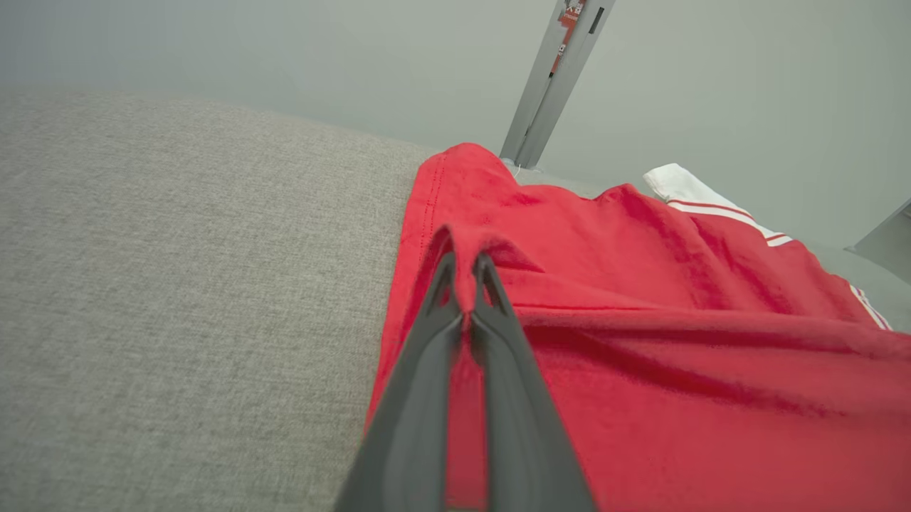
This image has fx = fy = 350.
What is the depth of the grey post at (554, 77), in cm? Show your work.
Physical span ≈ 7.6 cm
Edges: (532, 67), (574, 86)
Span in pixels = √((574 − 532)² + (86 − 67)²) = 46 px
Distance from the camera = focal length × physical span / span in pixels = 350 × 7.6 / 46 = 57.8 cm
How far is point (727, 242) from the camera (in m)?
0.280
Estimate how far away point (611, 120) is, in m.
0.598
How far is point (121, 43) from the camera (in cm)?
45.5
